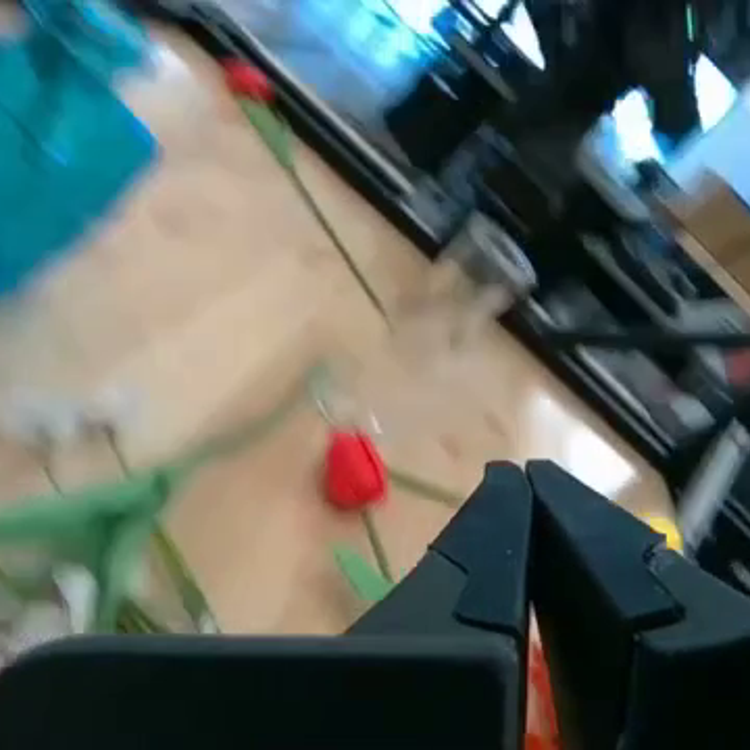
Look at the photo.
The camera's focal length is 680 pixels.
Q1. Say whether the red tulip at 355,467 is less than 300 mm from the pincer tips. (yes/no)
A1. Yes

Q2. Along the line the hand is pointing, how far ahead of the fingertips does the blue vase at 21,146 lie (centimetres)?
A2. 16 cm

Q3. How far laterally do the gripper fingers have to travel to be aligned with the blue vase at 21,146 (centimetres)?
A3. Left: 17 cm

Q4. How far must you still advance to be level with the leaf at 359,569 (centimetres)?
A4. 19 cm

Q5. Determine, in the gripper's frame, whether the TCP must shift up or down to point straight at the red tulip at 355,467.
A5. Down

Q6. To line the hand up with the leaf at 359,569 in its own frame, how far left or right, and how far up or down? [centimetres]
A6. Left: 6 cm, down: 15 cm

